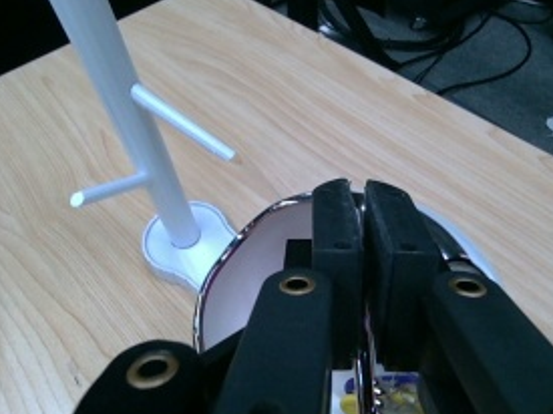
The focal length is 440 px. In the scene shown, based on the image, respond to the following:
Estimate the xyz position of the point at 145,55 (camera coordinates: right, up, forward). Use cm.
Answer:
(-13.3, 15.7, 46.4)

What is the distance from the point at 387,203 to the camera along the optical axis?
0.095 metres

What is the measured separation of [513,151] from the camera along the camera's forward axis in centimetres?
33.3

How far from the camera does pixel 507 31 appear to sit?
1.486 metres

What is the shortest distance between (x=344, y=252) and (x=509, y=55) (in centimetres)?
163.1

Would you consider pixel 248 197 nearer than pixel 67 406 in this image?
No

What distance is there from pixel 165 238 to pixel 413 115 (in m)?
0.227

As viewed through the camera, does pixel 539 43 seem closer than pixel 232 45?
No

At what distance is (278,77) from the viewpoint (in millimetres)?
419

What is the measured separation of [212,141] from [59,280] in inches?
6.86

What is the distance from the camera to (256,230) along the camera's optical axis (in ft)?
0.661

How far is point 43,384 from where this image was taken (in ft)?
0.890

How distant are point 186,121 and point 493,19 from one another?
5.603 feet

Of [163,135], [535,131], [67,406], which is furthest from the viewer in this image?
[535,131]

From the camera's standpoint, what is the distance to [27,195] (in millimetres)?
364

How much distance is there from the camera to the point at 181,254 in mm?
298

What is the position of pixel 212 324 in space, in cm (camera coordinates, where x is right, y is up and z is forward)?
(-2.8, -5.2, 19.6)

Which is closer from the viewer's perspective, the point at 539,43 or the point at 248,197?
the point at 248,197

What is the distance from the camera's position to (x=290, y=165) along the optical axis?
13.84 inches

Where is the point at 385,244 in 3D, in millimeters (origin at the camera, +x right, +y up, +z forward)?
(20, -7, 79)

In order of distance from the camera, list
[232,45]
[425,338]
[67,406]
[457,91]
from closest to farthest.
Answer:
[425,338] → [67,406] → [232,45] → [457,91]

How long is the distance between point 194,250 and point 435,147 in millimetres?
204

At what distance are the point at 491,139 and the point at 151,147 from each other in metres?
0.267
